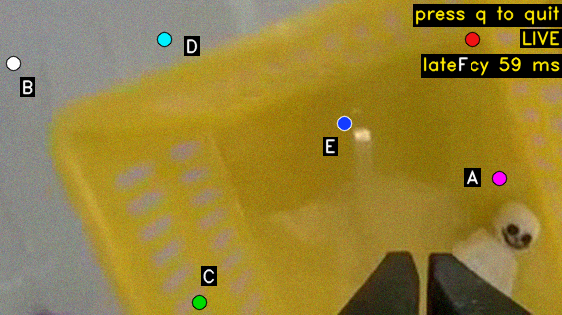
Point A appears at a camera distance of 0.17 m.
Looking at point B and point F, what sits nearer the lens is point F.
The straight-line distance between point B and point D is 0.05 m.
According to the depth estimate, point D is 0.19 m from the camera.
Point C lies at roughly 0.16 m from the camera.
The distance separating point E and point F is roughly 0.04 m.
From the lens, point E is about 0.17 m away.
